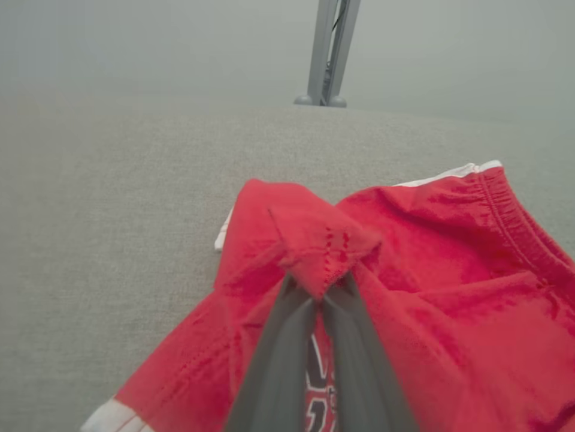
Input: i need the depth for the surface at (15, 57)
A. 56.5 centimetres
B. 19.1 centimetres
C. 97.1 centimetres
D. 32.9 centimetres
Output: A
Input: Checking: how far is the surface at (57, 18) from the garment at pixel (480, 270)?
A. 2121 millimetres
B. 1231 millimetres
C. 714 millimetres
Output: C
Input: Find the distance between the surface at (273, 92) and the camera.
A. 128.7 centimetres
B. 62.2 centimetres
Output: B
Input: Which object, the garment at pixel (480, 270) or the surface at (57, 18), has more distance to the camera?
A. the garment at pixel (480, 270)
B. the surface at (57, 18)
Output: B
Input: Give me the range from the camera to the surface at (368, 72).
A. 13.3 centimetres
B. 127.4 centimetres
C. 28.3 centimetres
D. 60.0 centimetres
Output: D
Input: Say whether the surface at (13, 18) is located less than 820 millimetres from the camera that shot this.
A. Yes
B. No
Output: A
